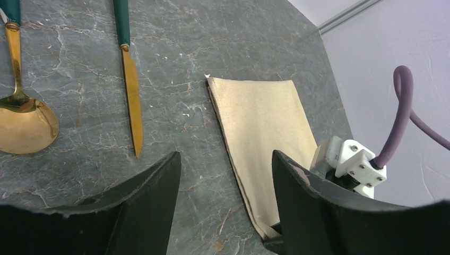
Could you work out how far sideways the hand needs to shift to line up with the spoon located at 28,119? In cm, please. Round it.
Left 13 cm
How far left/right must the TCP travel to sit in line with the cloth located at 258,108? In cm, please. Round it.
Right 5 cm
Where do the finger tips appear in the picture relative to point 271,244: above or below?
Above
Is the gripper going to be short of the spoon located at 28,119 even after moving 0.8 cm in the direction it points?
Yep
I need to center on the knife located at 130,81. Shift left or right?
Left
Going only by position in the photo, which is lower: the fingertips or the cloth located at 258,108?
The fingertips
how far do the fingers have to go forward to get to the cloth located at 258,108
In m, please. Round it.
0.18 m
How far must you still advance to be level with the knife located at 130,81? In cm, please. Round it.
10 cm
